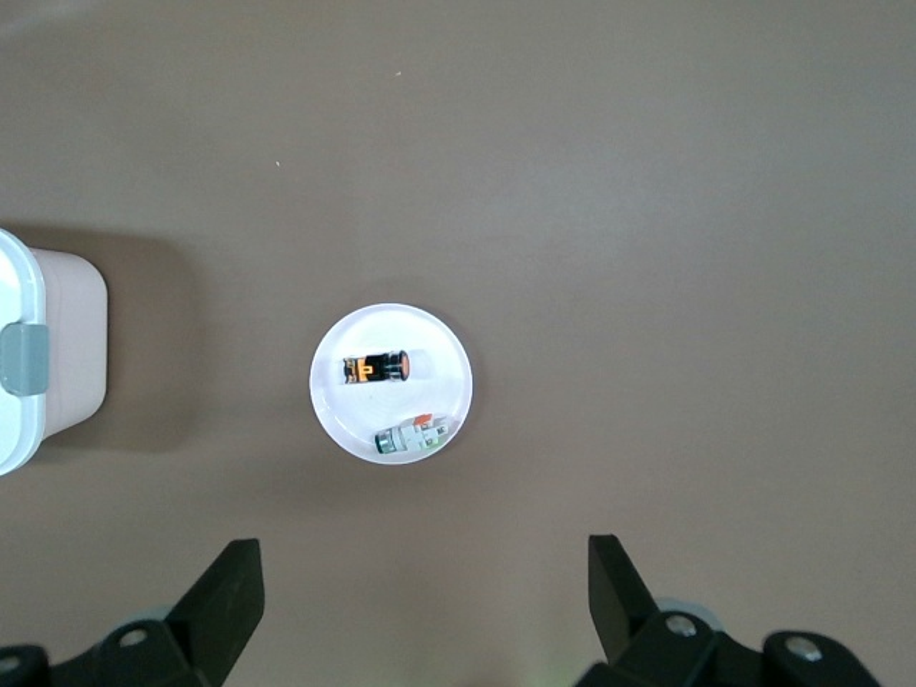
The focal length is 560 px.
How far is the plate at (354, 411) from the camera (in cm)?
63.6
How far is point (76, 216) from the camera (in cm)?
63.6
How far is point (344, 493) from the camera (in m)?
0.658
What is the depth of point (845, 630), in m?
0.654
